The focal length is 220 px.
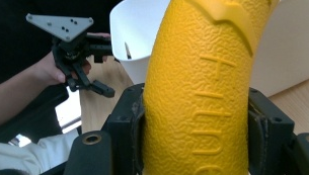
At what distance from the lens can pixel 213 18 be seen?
7.1cm

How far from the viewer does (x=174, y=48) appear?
75mm

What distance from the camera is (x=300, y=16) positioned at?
0.688ft

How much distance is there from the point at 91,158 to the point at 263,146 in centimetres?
5.5

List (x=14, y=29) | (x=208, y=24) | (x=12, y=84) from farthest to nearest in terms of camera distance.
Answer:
(x=14, y=29) → (x=12, y=84) → (x=208, y=24)

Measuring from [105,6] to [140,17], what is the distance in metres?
1.03

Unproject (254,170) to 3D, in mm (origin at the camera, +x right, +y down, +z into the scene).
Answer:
(36, 30, 76)

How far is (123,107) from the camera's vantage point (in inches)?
3.23

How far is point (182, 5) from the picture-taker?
0.249ft

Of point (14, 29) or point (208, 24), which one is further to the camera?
point (14, 29)

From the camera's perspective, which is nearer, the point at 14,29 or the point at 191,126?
the point at 191,126

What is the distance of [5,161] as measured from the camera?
0.44 metres

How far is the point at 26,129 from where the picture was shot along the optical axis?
0.56 m

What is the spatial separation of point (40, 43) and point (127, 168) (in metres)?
1.43

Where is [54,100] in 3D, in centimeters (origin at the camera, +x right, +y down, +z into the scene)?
(-24.8, 3.3, 56.9)

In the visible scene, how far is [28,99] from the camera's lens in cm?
51.1

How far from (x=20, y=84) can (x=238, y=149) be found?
0.51 metres
